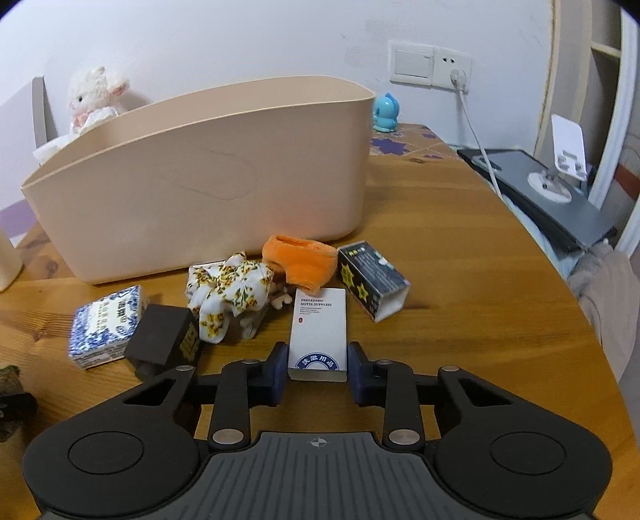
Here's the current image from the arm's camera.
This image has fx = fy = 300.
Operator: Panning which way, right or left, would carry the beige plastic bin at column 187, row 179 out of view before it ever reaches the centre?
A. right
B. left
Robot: A. right
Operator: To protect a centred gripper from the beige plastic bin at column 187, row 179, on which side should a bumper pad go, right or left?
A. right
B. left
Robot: B. left
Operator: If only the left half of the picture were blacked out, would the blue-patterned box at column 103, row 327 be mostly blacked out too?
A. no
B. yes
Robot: B. yes
